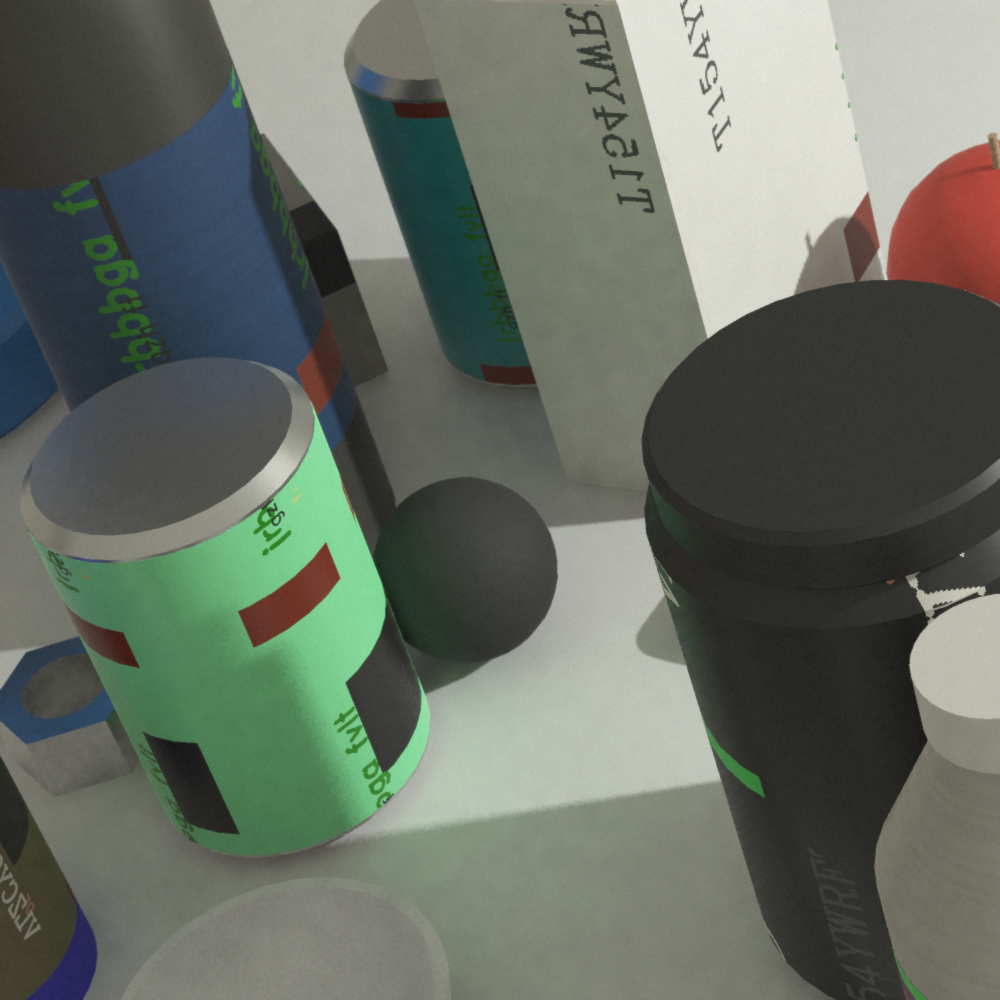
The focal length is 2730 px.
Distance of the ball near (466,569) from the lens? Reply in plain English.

The ball near (466,569) sits about 69.8 centimeters away.

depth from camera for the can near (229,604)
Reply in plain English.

Estimated at 63.8 centimeters.

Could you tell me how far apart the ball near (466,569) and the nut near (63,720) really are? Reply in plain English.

Roughly 11.8 centimeters in a straight line.

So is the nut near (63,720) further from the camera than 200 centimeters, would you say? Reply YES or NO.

NO

